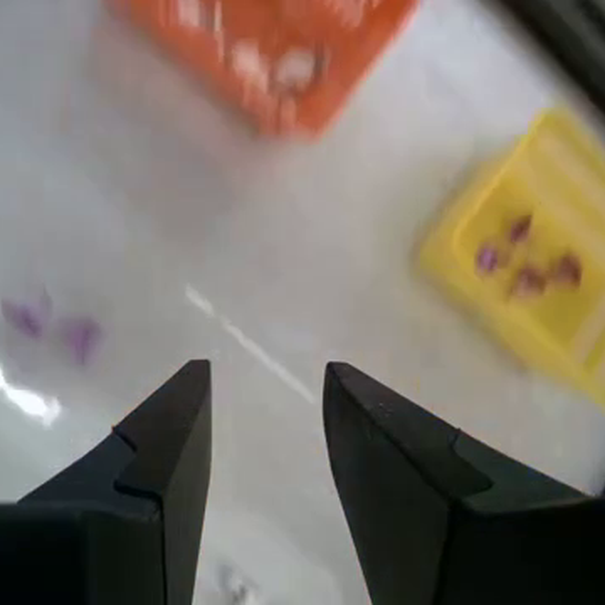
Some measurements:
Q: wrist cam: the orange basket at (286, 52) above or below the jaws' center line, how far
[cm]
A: up 7.9 cm
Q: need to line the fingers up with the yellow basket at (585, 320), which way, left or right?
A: right
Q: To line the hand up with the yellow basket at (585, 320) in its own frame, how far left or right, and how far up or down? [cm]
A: right 23.1 cm, down 8.7 cm
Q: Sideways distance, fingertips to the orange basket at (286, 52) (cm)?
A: right 2.2 cm
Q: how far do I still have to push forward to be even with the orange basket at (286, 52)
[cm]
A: ~25.5 cm
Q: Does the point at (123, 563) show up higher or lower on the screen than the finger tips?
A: lower
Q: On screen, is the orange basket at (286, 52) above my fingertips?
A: yes
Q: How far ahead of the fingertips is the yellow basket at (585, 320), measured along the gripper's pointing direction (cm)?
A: ~24.8 cm
